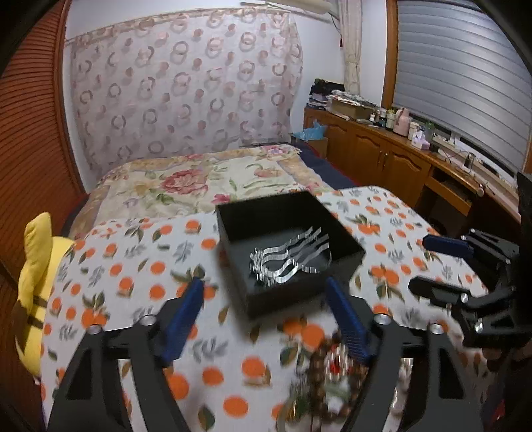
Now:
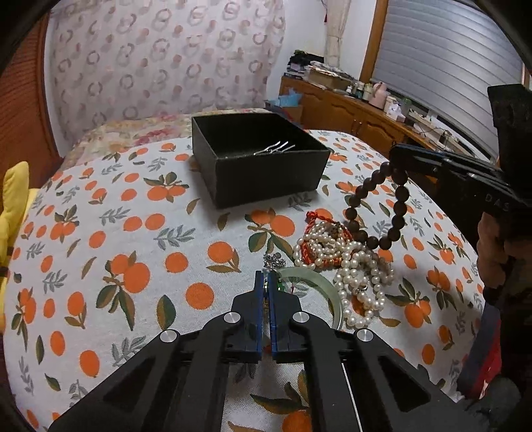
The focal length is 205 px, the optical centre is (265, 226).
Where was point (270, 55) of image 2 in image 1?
[292, 87]
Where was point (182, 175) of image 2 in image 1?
[211, 270]
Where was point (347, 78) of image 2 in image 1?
[369, 106]
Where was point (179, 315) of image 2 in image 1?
[218, 420]
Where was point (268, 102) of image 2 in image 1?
[294, 135]
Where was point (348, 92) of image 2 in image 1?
[372, 121]
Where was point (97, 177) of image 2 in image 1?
[122, 259]
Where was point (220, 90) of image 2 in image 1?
[245, 125]
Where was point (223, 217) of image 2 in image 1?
[255, 329]
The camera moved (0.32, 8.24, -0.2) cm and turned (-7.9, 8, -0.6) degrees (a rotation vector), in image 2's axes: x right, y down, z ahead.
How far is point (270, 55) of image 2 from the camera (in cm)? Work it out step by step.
Match in image 1: (292, 87)
Lens distortion: too large to triangulate
Depth by eye ≈ 156.6 cm
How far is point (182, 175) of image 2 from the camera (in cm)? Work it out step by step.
Match in image 1: (211, 270)
Lens distortion: too large to triangulate
Depth by eye ≈ 22.8 cm
